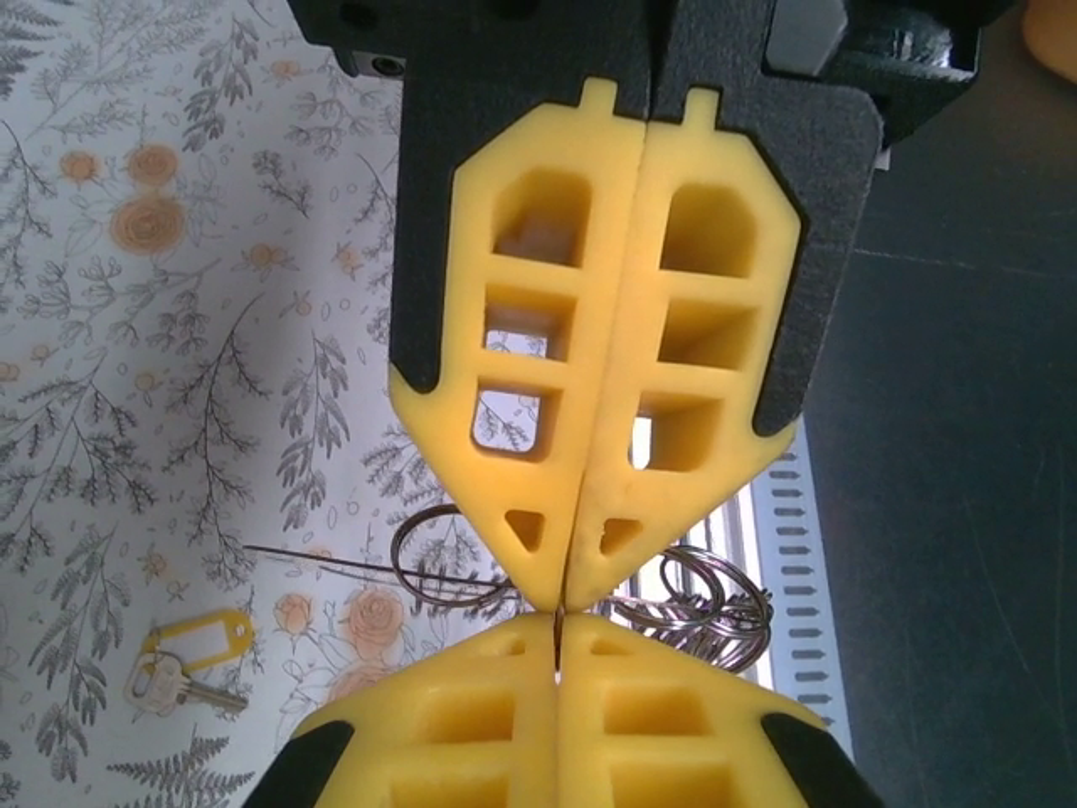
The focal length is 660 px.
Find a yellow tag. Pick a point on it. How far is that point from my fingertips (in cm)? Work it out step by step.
Where the fingertips would meet: pixel (556, 645), depth ~ 9.4 cm
Yellow tag: pixel (214, 638), depth ~ 30.8 cm
Forward = object depth - fingertip depth = 30.8 - 9.4 = 21.4 cm
Right of the fingertips ~ -15.8 cm
Down from the fingertips ~ 7.6 cm
Straight-line distance = sqrt(forward**2 + right**2 + down**2) = sqrt(21.4**2 + (-15.8)**2 + 7.6**2) = 27.7 cm
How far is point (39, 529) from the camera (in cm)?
31.1
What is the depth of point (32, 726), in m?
0.286
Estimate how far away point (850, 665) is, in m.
0.352
